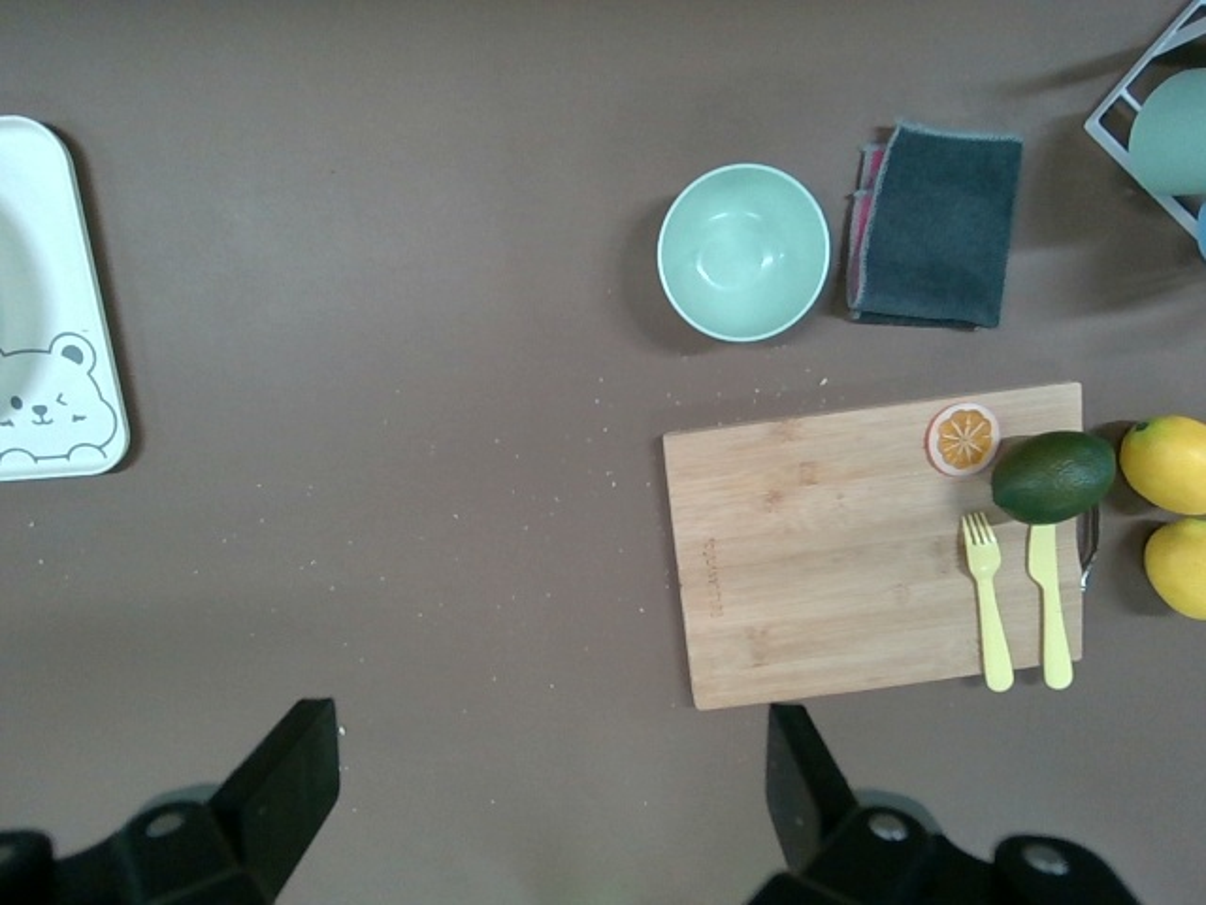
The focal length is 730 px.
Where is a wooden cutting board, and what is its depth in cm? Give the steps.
Position in the image: (818, 542)
Edge pixels: (869, 410), (905, 683)
Apparent size = sqrt((905 - 869)^2 + (683 - 410)^2) = 275 px
Actual size: about 23.4 cm
Depth = focal length * actual size / apparent size = 730 * 23.4 / 275 = 62.1 cm
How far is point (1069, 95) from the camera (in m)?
0.534
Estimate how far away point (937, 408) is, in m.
0.566
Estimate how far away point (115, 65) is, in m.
0.532
